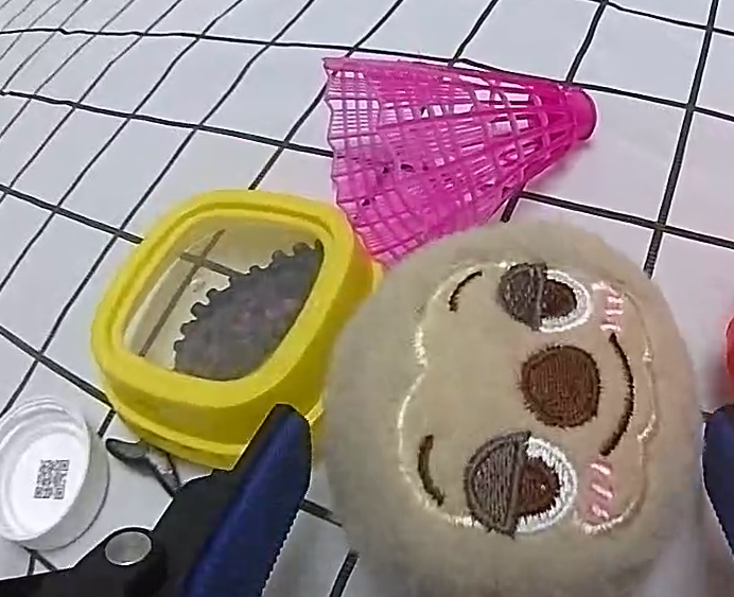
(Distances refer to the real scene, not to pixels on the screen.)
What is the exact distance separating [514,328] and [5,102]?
0.29 m

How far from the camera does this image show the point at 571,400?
0.09 meters

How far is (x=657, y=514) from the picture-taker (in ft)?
0.29

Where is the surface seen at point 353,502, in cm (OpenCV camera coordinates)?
(-0.3, 3.2, 10.0)

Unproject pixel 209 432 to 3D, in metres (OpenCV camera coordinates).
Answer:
(-0.034, 0.028, 0.134)

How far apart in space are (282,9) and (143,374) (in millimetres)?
175

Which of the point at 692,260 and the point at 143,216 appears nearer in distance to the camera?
the point at 692,260

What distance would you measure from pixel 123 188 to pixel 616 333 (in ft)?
0.57

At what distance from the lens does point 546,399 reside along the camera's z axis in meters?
0.10

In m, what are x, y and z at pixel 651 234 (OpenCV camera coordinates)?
(0.070, -0.016, 0.150)

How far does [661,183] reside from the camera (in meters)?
0.16

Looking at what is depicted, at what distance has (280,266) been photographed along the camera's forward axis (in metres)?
0.15

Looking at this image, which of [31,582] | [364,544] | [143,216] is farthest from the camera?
[143,216]

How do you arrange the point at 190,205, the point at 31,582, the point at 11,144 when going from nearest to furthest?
the point at 31,582, the point at 190,205, the point at 11,144

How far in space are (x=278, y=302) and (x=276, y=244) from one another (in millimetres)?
19

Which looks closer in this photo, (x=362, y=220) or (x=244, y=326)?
(x=244, y=326)

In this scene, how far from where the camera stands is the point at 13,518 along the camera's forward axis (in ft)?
0.49

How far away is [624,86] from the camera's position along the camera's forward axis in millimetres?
180

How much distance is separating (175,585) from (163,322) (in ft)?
0.29

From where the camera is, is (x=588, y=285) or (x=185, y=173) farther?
(x=185, y=173)

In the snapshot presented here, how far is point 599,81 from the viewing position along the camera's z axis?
0.600ft

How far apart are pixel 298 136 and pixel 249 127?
0.02 m

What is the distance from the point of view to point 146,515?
0.15 m
